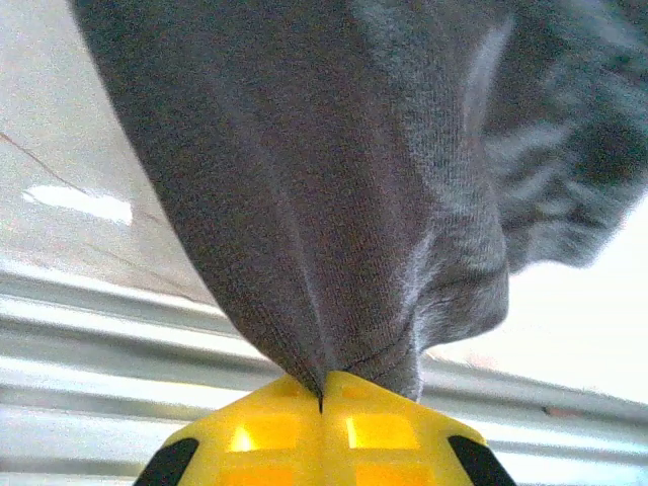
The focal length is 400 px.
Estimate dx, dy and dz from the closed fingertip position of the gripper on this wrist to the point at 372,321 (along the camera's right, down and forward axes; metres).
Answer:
(0.016, -0.011, 0.034)

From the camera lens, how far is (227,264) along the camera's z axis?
110 mm

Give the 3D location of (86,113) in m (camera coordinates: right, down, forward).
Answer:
(-0.060, -0.034, 0.102)

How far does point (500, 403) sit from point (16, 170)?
207 mm

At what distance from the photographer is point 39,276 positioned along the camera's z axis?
114mm

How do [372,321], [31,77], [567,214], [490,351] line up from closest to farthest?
1. [31,77]
2. [372,321]
3. [567,214]
4. [490,351]

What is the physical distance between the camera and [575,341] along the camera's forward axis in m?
0.184

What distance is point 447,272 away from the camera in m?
0.138

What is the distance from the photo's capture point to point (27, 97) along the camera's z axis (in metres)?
0.097

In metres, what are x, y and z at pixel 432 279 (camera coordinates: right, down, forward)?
(0.039, 0.012, 0.137)

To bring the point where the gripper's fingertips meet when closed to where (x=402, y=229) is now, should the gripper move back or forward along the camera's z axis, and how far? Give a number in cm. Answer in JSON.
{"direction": "forward", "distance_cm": 3.2}

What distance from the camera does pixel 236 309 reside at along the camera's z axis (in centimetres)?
10.9

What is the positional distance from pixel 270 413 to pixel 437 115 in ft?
0.298

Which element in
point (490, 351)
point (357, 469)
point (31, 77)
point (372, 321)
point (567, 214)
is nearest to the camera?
point (357, 469)

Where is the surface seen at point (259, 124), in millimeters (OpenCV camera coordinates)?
(-16, -33, 110)

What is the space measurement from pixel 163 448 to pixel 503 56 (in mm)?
134

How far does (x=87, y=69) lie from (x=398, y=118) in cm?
8.2

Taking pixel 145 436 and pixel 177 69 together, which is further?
pixel 145 436

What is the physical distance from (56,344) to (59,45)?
3.45 inches

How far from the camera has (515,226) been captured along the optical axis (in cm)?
14.3

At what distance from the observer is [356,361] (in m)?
0.128

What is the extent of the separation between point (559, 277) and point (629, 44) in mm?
87

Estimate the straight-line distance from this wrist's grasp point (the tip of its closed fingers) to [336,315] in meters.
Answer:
0.035

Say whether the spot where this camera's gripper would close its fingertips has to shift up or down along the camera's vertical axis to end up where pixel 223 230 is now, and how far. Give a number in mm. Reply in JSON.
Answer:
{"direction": "up", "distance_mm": 39}

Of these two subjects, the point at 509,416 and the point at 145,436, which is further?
the point at 509,416

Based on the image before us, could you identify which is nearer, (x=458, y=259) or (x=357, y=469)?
(x=357, y=469)

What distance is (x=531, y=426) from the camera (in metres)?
0.199
